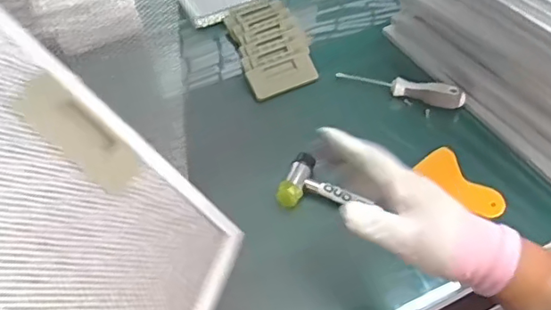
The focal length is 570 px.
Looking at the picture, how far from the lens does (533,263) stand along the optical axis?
410mm

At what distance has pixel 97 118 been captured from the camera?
0.381 meters

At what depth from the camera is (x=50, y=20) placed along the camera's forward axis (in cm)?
59.5

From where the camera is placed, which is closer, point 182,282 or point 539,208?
point 182,282

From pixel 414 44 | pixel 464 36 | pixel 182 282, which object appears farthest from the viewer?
pixel 414 44

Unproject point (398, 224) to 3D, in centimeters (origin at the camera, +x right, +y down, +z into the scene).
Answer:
(8.6, 4.9, 39.6)

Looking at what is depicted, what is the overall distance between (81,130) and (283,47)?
0.404 meters

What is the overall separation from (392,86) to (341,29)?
1018 mm

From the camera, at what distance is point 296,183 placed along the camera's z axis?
61.1cm

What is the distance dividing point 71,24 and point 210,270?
1.098 ft

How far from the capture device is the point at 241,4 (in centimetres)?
77.9

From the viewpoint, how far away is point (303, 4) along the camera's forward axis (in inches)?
63.03

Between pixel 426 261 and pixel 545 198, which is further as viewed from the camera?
pixel 545 198

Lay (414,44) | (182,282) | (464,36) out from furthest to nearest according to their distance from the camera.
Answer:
(414,44) > (464,36) > (182,282)

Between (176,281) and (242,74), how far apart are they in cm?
38.2

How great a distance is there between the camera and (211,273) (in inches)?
15.92

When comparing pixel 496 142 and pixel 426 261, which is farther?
pixel 496 142

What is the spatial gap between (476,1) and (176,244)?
408mm

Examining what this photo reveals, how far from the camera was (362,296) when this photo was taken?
0.686 metres

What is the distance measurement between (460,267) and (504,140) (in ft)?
1.014

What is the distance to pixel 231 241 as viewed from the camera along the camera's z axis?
16.73 inches

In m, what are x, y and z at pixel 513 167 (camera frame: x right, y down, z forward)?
(0.287, 0.016, 0.676)

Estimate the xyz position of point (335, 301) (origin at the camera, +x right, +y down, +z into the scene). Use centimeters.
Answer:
(7.3, 17.7, 68.7)
